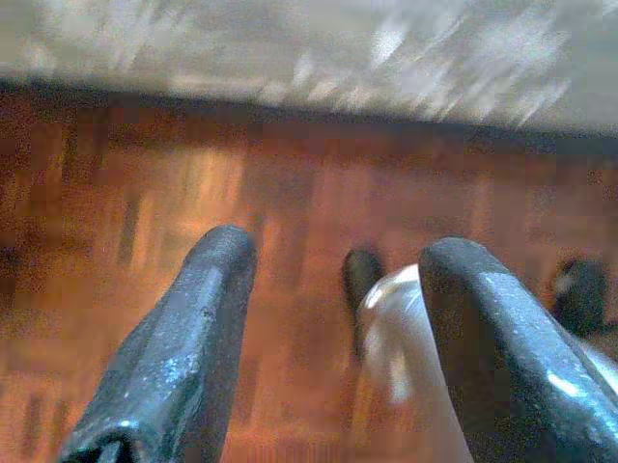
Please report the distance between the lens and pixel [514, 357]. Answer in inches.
About 2.4 inches from the camera.
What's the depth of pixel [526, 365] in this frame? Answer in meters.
0.059 meters.
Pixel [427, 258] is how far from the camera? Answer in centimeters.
10.1 centimeters from the camera.
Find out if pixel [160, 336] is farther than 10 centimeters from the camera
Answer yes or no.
No
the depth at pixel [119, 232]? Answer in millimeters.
About 701 millimeters.
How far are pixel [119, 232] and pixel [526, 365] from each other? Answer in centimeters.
Estimated: 74.3 centimeters.
